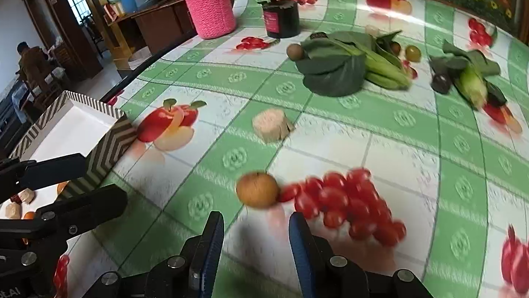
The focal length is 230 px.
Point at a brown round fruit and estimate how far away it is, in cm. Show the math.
Position in the image: (257, 189)
Edge pixels: (236, 190), (279, 190)
Apparent size = 279 − 236 = 43 px
True size ≈ 2.8 cm
Depth = focal length × true size ÷ apparent size = 230 × 2.8 ÷ 43 = 15.0 cm
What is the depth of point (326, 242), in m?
0.093
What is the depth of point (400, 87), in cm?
20.8
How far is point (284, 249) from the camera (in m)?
0.137
